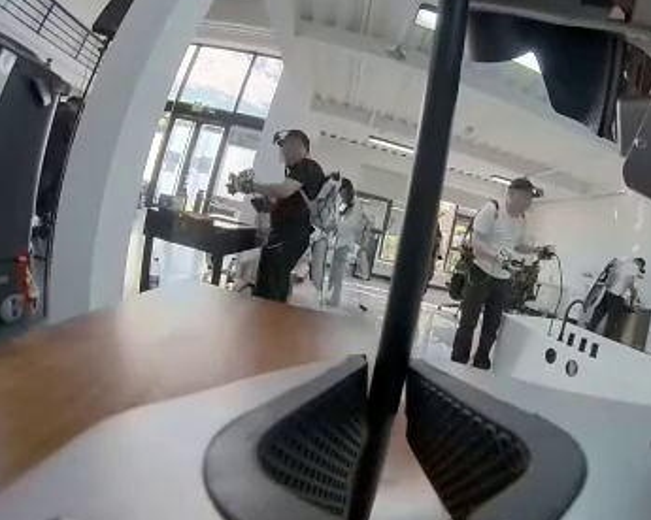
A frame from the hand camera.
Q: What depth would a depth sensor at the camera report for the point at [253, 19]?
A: Maybe 5.1 m.
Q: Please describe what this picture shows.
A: The picture shows a bright, white-walled indoor space in which several people stand or work at tables and equipment, viewed past a dark pole and two black gripper fingers in the foreground.
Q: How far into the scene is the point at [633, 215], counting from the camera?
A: The depth is 2.9 m.
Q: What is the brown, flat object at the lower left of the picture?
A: It is a surface with a brown, wood-like finish.
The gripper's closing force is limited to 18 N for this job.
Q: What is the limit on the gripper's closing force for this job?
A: 18 N.
